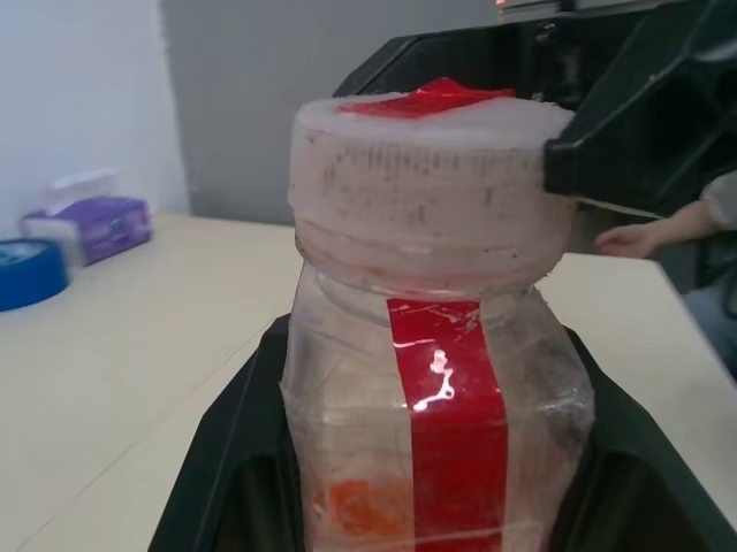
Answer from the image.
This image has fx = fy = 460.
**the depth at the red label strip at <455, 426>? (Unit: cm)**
Approximately 5.5 centimeters

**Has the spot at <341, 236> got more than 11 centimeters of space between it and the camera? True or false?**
False

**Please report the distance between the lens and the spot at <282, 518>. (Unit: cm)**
Approximately 6.1 centimeters

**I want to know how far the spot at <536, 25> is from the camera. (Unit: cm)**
Approximately 9.6 centimeters

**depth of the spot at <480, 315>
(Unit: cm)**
Approximately 6.1 centimeters

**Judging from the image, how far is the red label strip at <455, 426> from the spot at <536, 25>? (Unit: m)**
Approximately 0.086 meters

